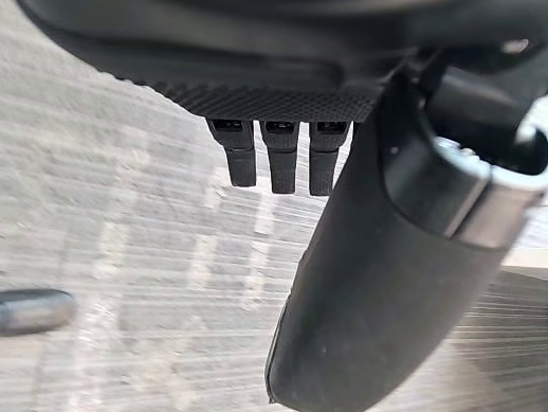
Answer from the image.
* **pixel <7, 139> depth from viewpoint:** 21 in
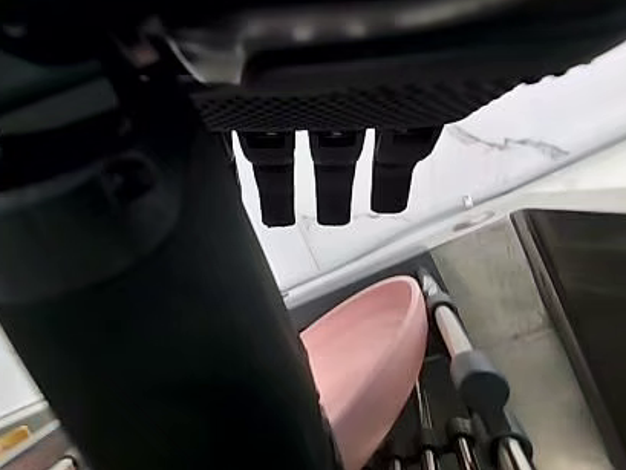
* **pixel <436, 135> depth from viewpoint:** 5 in
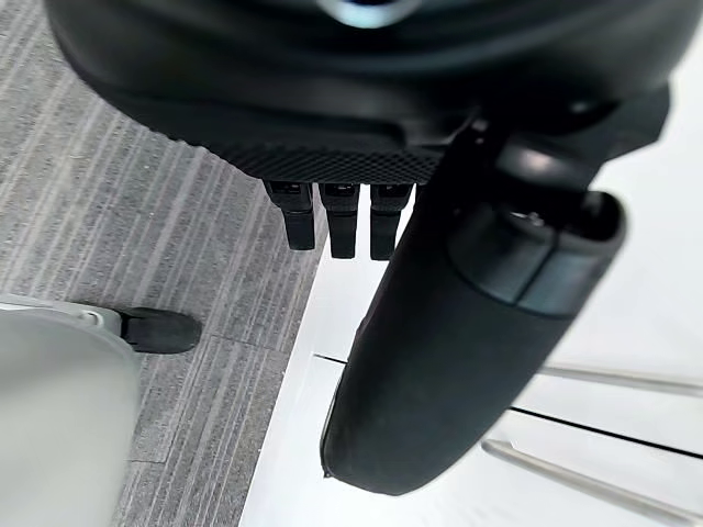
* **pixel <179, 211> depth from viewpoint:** 22 in
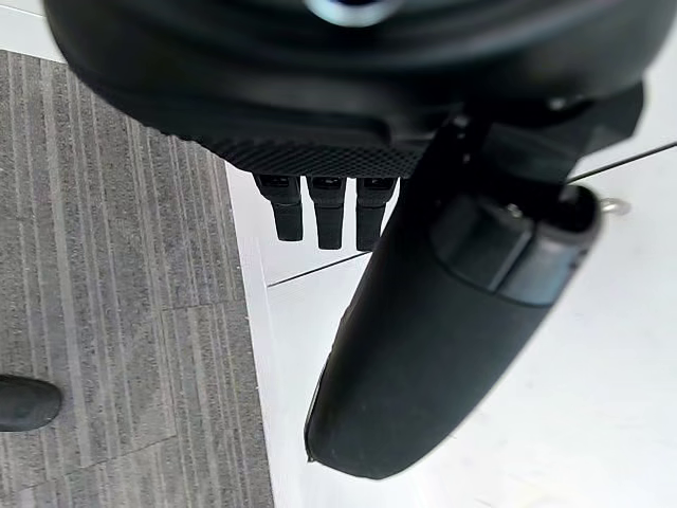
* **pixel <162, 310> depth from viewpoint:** 22 in
